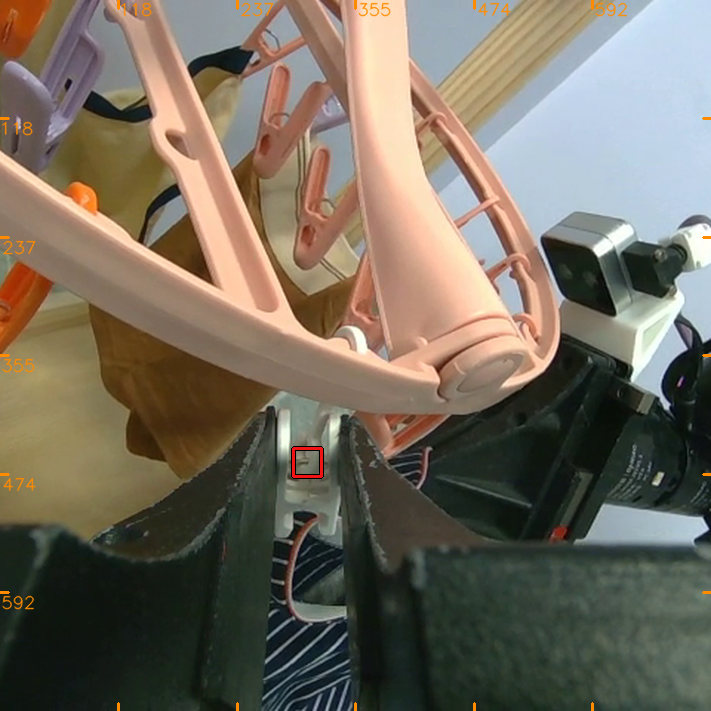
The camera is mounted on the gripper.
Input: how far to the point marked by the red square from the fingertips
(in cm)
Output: approximately 1.0 cm
